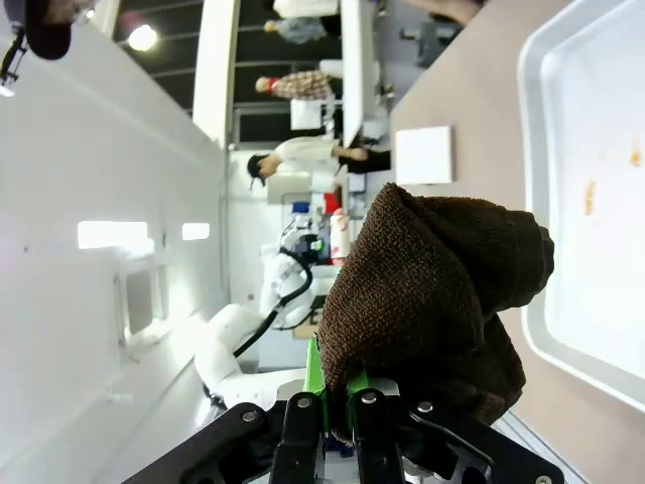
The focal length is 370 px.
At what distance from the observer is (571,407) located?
1.000 feet

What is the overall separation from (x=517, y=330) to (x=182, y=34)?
581.6cm

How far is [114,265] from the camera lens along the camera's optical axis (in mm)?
2368

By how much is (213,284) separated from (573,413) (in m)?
4.670

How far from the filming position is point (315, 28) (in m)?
4.066

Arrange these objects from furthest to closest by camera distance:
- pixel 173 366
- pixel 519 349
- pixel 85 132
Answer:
pixel 173 366 → pixel 85 132 → pixel 519 349

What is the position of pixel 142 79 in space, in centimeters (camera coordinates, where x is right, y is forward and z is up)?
(-157.0, 271.0, 148.5)

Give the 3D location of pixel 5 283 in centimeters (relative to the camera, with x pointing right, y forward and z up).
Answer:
(-152.1, 128.7, -16.6)

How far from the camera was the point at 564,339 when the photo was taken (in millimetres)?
330

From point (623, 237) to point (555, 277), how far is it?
0.113 m

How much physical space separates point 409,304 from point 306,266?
1006mm

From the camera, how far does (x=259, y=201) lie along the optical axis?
5.311 metres

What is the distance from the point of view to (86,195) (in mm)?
2025

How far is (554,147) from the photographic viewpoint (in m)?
0.343

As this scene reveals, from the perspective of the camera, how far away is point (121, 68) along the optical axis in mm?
2350

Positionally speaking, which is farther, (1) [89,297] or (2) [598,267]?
(1) [89,297]

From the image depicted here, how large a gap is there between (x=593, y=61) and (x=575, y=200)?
5.78 inches

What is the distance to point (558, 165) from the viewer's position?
339 millimetres

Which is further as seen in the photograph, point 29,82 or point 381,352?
point 29,82

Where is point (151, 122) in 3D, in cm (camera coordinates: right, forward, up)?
(-154.4, 295.1, 114.7)

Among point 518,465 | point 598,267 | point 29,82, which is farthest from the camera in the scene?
point 29,82

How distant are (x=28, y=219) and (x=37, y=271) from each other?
285mm

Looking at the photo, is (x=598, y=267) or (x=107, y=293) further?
(x=107, y=293)
